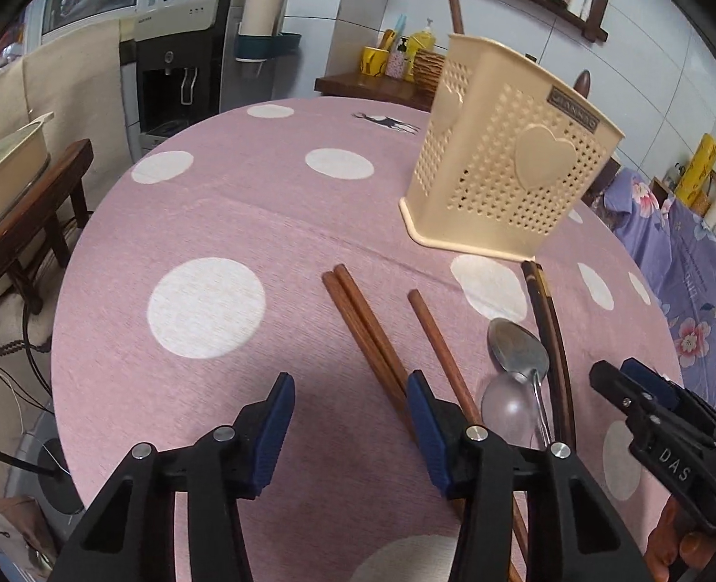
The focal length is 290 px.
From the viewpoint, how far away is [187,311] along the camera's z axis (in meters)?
0.140

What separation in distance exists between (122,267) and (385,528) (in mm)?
210

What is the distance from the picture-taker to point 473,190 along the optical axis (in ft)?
0.591

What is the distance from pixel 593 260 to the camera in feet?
0.968

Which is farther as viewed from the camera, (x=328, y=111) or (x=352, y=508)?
(x=328, y=111)

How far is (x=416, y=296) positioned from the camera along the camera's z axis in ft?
0.573

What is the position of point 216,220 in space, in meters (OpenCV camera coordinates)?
(-0.101, -0.051, 0.188)

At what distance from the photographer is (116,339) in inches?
4.62

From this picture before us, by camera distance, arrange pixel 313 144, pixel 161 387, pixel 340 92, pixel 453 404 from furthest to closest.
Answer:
pixel 340 92 > pixel 313 144 > pixel 161 387 > pixel 453 404

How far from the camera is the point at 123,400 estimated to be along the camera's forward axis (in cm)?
10.0

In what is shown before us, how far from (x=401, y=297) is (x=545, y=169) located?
13.8 centimetres

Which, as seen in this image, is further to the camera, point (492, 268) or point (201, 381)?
point (492, 268)

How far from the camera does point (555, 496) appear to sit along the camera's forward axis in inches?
1.75

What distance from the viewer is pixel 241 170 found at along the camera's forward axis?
236mm

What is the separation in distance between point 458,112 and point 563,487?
0.601ft

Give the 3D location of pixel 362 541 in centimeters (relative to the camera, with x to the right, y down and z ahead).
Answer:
(0.3, 10.3, 8.8)

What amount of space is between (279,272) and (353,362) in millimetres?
70

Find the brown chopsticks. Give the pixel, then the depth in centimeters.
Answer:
[365, 326], 15.6 centimeters
